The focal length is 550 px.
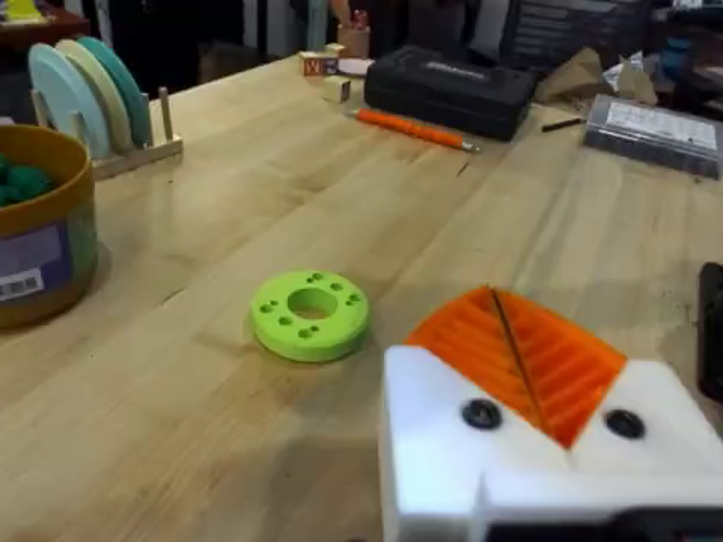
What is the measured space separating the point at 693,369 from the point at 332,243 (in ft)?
1.05

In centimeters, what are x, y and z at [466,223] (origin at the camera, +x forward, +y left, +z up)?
(57.6, -11.0, 5.0)

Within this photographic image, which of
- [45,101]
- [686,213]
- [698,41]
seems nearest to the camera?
[45,101]

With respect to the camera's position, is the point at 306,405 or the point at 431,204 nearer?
the point at 306,405

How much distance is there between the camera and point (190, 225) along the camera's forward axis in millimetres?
513

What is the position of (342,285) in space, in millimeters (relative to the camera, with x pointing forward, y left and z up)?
(431, 15, -11)

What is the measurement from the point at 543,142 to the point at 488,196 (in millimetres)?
222

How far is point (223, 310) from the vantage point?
422mm

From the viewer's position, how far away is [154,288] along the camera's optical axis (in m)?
0.43

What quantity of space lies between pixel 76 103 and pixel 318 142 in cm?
28.2

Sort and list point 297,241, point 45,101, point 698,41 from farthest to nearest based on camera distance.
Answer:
point 698,41
point 45,101
point 297,241

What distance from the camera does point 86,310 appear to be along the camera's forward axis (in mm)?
405

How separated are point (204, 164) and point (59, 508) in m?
0.41

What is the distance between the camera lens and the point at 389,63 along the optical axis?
0.81 metres

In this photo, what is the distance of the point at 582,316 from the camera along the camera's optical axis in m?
0.47

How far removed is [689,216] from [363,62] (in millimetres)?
594

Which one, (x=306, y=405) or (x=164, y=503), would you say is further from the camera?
(x=306, y=405)

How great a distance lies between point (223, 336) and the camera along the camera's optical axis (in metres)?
0.40

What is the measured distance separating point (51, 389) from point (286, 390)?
0.15 meters

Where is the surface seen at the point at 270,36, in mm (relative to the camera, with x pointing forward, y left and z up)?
(2561, 424, 1088)

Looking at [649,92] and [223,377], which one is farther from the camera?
[649,92]

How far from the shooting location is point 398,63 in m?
0.82

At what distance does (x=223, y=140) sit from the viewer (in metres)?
0.67
